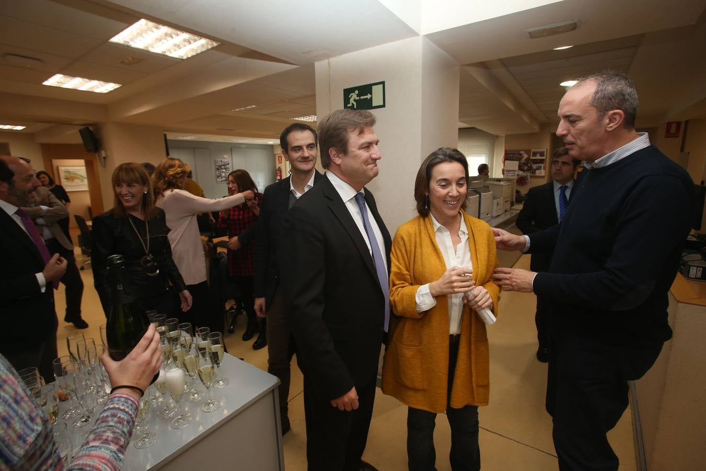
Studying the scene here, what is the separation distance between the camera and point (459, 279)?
50.6 inches

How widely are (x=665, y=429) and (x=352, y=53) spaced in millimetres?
2979

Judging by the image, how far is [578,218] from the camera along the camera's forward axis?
1.30 m

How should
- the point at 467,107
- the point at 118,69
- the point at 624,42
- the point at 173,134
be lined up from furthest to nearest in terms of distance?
1. the point at 173,134
2. the point at 467,107
3. the point at 118,69
4. the point at 624,42

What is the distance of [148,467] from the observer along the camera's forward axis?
992mm

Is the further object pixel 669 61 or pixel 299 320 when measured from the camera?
pixel 669 61

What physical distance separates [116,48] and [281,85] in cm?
169

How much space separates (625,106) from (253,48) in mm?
2260

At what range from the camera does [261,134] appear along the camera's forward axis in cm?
1016

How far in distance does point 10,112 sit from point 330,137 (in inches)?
262

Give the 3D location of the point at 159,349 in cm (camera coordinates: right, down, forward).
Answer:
(-51, 30, 89)

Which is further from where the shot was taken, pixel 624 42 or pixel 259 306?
pixel 624 42

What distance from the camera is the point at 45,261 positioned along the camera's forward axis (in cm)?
192

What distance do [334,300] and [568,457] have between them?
1101 millimetres

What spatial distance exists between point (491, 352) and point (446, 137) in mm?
1990

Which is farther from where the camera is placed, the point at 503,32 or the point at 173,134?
the point at 173,134

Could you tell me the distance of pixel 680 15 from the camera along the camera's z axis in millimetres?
1999

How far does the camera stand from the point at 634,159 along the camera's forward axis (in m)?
1.19

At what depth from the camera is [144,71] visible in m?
4.34

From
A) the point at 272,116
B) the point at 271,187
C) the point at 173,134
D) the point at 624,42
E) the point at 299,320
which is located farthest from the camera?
the point at 173,134

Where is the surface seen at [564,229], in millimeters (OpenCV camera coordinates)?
(871, -25, 1396)

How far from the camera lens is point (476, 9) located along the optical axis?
6.86 ft

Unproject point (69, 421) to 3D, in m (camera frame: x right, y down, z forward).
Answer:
(-0.98, 0.64, 1.17)
